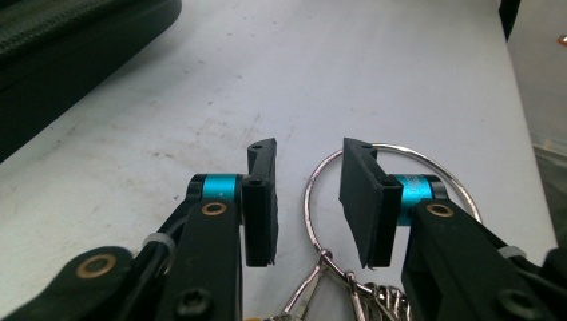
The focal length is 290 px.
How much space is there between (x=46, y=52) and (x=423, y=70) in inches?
9.35

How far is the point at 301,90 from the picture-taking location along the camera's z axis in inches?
7.76

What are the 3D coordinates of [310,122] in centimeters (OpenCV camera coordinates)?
(1.7, -2.4, 18.0)

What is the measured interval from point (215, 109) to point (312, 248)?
0.104 metres

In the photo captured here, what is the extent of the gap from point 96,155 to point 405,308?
16.7 centimetres

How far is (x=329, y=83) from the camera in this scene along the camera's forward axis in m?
0.203

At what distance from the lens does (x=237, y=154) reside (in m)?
0.162

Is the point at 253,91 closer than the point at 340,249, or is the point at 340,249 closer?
the point at 340,249

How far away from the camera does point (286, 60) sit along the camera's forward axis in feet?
0.712

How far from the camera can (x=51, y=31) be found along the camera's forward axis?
0.475ft

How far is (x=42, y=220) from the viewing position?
0.134m

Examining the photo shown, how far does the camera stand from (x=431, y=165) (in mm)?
164

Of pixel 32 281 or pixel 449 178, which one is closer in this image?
pixel 32 281

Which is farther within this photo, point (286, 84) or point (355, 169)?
point (286, 84)

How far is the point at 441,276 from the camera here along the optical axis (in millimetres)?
57

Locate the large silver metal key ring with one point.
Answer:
(308,198)

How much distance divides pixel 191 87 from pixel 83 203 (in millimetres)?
95

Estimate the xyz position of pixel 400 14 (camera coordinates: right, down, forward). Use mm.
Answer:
(109, -136, 268)
